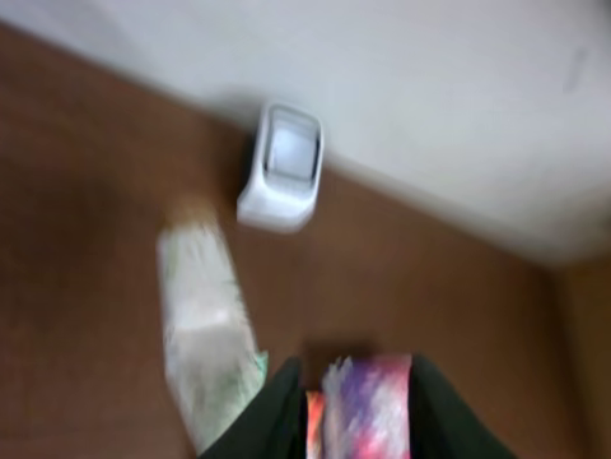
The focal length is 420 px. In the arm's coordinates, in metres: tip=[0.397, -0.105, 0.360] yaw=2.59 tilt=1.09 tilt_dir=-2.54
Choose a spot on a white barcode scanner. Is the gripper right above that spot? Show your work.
White barcode scanner: at (285, 166)
Where the gripper would land: (91, 427)
Error right in the picture ≈ 0.120 m
Error up in the picture ≈ 0.292 m
Picture right, in the arm's axes = (cos(yaw), sin(yaw)) = (cos(2.59), sin(2.59)) = (-0.852, 0.524)
Picture up, in the arm's axes = (-sin(yaw), cos(yaw)) = (-0.524, -0.852)
Move = error right × picture right + error up × picture up = 0.120 × (-0.852, 0.524) + 0.292 × (-0.524, -0.852) = (-0.255, -0.186) m
Goal = tip + move = (0.397, -0.105) + (-0.255, -0.186) = (0.142, -0.291) m
Length of the move = √((-0.255)² + (-0.186)²) = 0.316 m
Lined up (within 0.02 m)? 0.316 ≥ 0.02, so no
